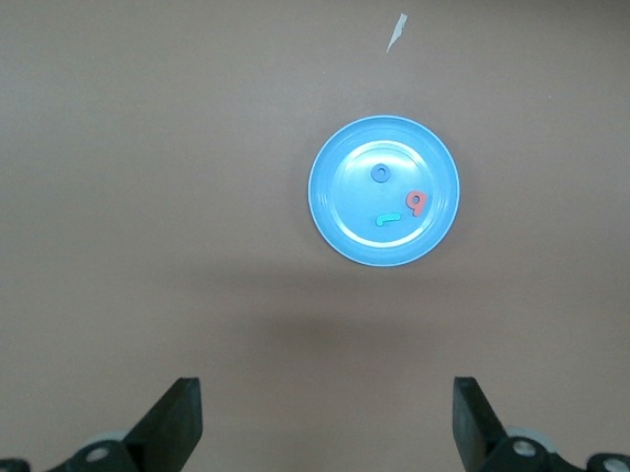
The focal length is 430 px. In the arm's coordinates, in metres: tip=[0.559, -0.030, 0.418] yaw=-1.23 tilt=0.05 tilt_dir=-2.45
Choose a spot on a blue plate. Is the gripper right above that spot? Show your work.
Blue plate: pixel (382, 182)
Spot straight below the gripper: (343, 230)
Gap right in the image ≈ 0.055 m
Gap up in the image ≈ 0.064 m
Image right, in the arm's axes = (cos(yaw), sin(yaw)) = (cos(-1.23), sin(-1.23)) = (0.334, -0.942)
Image up, in the arm's axes = (-sin(yaw), cos(yaw)) = (0.942, 0.334)
Move = gap right × image right + gap up × image up = 0.055 × (0.334, -0.942) + 0.064 × (0.942, 0.334) = (0.079, -0.030) m
New position = tip + move = (0.559, -0.030) + (0.079, -0.030) = (0.638, -0.060) m
Length of the move = √(0.079² + (-0.030)²) = 0.085 m
Lined up (within 0.02 m)? 0.085 ≥ 0.02, so no
